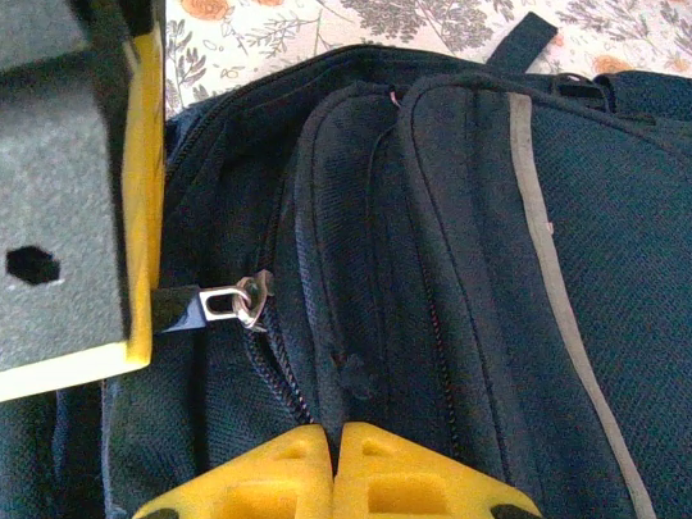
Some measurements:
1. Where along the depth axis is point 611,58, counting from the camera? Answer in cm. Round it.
I'd estimate 37 centimetres.
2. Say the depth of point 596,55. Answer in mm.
364 millimetres, roughly.
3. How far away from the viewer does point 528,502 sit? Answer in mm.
Depth: 65 millimetres.
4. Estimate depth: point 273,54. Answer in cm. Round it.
Roughly 28 centimetres.
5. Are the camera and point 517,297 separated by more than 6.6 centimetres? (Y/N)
Y.
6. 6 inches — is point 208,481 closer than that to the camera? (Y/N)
Y.
